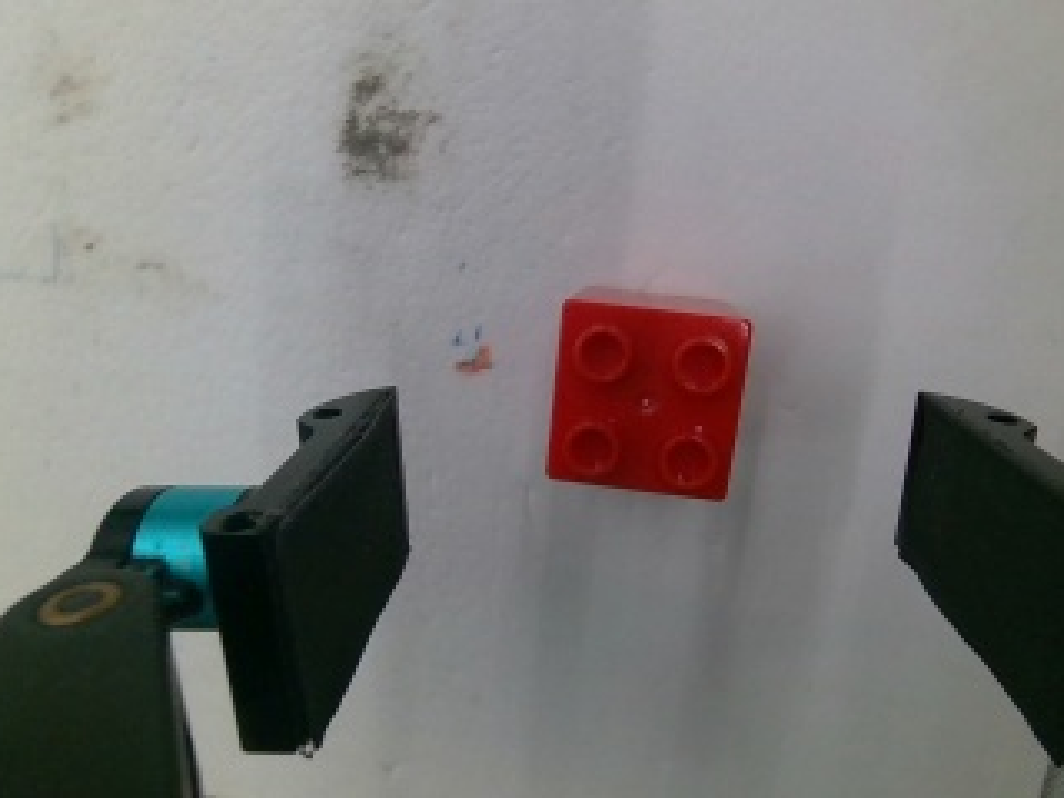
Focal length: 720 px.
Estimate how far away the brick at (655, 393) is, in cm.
11.9
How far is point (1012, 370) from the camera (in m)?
0.15
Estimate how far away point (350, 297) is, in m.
0.16
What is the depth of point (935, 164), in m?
0.14
